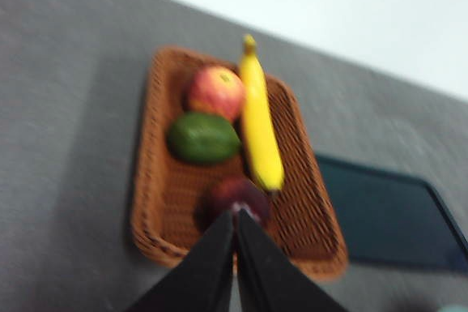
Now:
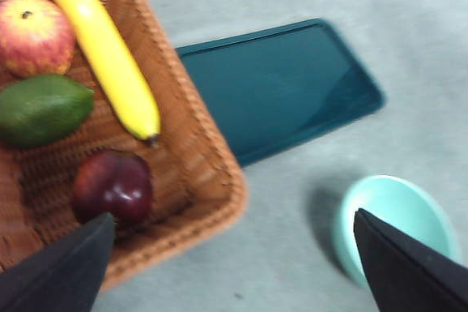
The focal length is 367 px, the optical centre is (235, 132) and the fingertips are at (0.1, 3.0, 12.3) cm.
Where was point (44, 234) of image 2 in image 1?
[166, 226]
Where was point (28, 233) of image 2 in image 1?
[159, 219]
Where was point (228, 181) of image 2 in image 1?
[332, 244]
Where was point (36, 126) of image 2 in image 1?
[200, 143]
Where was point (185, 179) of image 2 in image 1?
[285, 238]
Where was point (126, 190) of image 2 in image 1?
[250, 210]
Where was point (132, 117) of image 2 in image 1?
[264, 168]
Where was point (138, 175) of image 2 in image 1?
[263, 205]
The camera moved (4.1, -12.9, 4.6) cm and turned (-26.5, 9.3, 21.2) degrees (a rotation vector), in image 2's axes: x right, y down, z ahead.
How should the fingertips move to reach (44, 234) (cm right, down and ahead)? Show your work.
In image 1: (166, 226)
Lens distortion: small
With the camera's turn undone = (166, 226) rotated by (26.5, -9.3, -21.2) degrees = (113, 87)
Parallax in y = 87 - 234 = -147 px
Pixels from centre = 87 - 132 = -45 px
Depth = (focal length × move down - pixels from centre × move ahead) / parallax = (367 × (-12.9) - (-45) × 4.6) / (-147) = (-4734.3 - (-207)) / (-147) = -4527.3 / (-147) = 30.8 cm
Right of the camera ≈ -15.9 cm
Down from the camera ≈ 8.5 cm
Offset = (right, down, depth) - fingertips = (-15.9, 8.5, 30.8) - (0.1, 3.0, 12.3) = (-16.0, 5.5, 18.5) cm
Between the fingers? no
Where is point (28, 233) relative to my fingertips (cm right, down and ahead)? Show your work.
In image 1: (159, 219)
Lens distortion: small
With the camera's turn undone = (159, 219) rotated by (26.5, -9.3, -21.2) degrees = (103, 84)
Parallax in y = 84 - 233 = -149 px
Pixels from centre = 84 - 132 = -48 px
Depth = (focal length × move down - pixels from centre × move ahead) / parallax = (367 × (-12.9) - (-48) × 4.6) / (-149) = (-4734.3 - (-220.8)) / (-149) = -4513.5 / (-149) = 30.3 cm
Right of the camera ≈ -16.9 cm
Down from the camera ≈ 8.3 cm
Offset = (right, down, depth) - fingertips = (-16.9, 8.3, 30.3) - (0.1, 3.0, 12.3) = (-17.0, 5.3, 18.0) cm
Between the fingers? no
